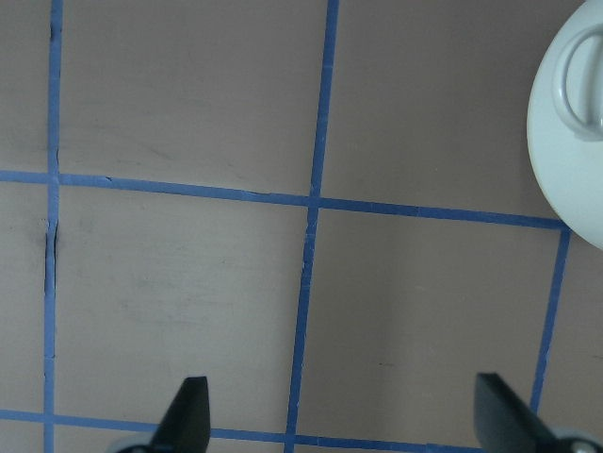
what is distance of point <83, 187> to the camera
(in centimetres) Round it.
40
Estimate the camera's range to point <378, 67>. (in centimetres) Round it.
39
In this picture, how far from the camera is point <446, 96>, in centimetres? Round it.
39
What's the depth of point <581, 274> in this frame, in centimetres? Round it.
42
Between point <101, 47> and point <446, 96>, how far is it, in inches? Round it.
12
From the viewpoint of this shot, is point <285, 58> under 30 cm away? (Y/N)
N.
